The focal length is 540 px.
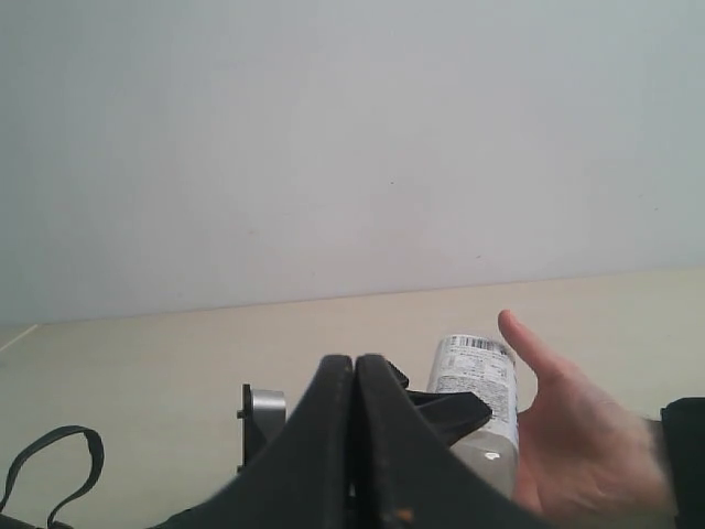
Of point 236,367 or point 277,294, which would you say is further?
point 277,294

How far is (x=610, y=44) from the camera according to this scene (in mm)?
580

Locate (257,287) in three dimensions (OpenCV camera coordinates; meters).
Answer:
(-0.145, 0.068, 0.844)

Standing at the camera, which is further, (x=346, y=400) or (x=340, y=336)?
(x=340, y=336)

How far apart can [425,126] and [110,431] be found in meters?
0.514

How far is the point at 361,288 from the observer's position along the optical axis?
795mm

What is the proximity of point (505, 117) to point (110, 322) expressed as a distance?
2.319ft

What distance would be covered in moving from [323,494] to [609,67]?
633 millimetres

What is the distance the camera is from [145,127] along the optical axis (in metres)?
0.762

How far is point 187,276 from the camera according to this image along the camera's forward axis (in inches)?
34.03

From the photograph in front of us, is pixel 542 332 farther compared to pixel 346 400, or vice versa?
pixel 542 332

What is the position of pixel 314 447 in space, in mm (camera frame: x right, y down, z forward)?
(-5, 30, 79)

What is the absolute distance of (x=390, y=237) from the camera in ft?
2.451

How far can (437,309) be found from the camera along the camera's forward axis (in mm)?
706

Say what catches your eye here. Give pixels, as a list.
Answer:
- bottle [476, 386]

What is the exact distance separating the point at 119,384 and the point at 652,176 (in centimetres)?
70.5

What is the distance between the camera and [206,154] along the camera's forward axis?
2.497ft

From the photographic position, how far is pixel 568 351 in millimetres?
562
